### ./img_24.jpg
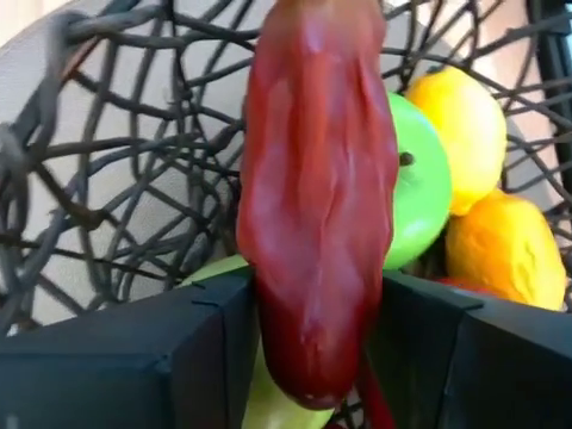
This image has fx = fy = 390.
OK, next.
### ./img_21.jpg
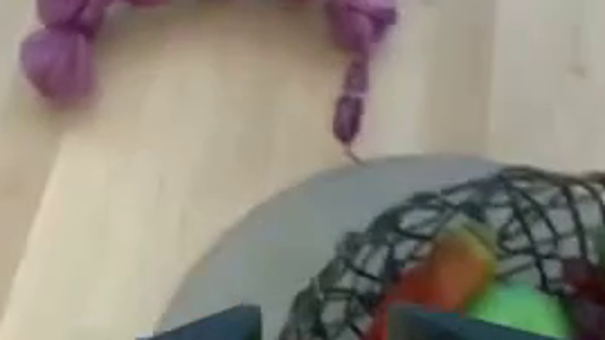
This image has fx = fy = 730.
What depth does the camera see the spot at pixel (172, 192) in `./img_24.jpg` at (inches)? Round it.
~7 inches
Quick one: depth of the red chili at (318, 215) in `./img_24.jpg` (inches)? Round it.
~3 inches
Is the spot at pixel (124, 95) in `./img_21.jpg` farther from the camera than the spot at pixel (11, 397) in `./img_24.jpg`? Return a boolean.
true
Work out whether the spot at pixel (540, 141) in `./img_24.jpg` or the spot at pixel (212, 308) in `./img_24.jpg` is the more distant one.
the spot at pixel (540, 141) in `./img_24.jpg`
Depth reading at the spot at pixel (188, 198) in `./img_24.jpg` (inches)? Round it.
~8 inches
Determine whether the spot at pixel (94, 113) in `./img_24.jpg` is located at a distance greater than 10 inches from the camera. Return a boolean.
false
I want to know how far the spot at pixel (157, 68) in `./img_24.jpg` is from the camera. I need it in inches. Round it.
~8 inches
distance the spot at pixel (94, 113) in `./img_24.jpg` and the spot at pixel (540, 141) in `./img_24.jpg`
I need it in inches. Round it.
~12 inches
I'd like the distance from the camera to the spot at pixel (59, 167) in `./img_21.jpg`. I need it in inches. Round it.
~19 inches
